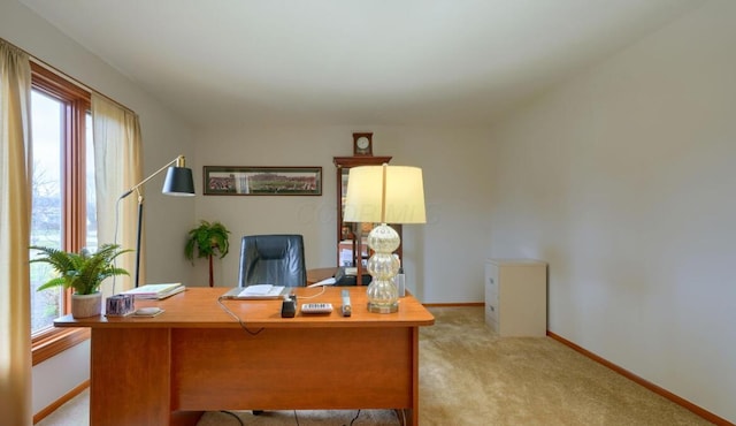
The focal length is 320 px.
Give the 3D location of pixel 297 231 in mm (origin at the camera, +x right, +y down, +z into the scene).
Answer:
(-917, 246, 4133)

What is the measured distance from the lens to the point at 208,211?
4055 mm

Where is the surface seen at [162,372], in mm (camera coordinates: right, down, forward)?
(-959, 744, 1489)

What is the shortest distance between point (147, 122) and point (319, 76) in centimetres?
172

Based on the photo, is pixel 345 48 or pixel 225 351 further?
pixel 345 48

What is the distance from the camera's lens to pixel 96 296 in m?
1.43

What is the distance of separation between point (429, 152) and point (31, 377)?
13.0 feet

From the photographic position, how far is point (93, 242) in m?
2.32

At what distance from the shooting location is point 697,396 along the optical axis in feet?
6.03

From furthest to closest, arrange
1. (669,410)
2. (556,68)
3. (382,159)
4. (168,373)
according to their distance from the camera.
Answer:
(382,159)
(556,68)
(669,410)
(168,373)

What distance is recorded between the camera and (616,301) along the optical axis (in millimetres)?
2361

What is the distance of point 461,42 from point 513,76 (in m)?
0.81

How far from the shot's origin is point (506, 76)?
8.81 feet

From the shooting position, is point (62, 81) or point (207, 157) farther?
point (207, 157)

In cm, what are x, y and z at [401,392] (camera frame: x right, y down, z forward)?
(17, 89, 158)

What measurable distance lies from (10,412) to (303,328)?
151cm

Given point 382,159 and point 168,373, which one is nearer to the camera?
point 168,373

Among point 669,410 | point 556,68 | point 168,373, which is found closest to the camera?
point 168,373

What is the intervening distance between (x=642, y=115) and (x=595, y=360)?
1.87 meters

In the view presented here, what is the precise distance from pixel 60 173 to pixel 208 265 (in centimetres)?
213

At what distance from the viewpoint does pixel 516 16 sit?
1866 mm

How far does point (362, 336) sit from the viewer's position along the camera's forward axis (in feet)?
5.25

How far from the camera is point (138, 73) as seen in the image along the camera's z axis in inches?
102
